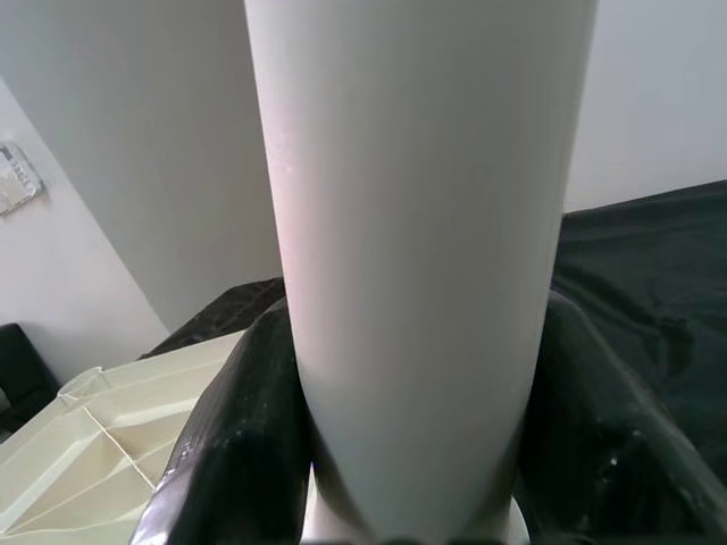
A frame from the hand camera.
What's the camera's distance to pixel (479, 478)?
2.5 inches
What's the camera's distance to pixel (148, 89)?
31.8 inches
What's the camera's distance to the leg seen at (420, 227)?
2.0 inches
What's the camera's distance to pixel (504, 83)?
2.0 inches
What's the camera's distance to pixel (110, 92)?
32.1 inches
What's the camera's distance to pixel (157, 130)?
32.1 inches
